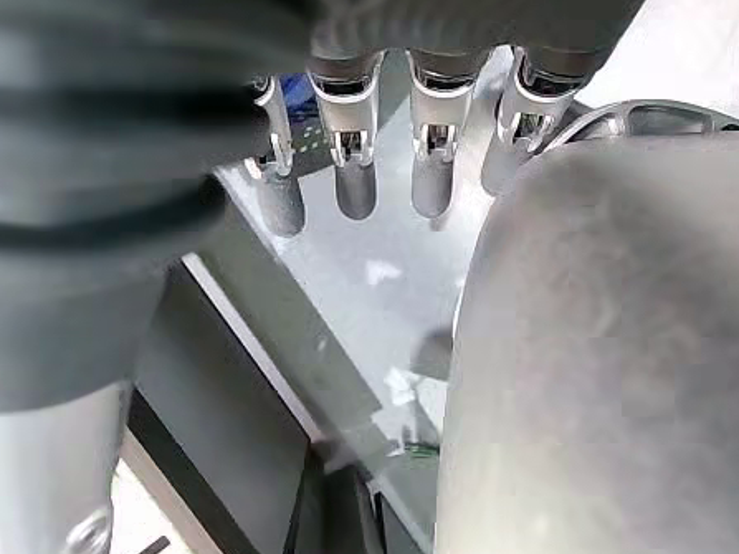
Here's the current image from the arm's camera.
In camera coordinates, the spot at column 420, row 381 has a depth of 32 in.
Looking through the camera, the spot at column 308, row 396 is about 33 in away.
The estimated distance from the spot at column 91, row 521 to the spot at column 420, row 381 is 29 in.
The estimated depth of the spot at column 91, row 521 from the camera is 3 in.
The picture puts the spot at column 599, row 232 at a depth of 4 in.
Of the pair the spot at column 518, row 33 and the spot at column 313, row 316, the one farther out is the spot at column 313, row 316.
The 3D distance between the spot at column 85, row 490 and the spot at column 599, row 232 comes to 4 in.
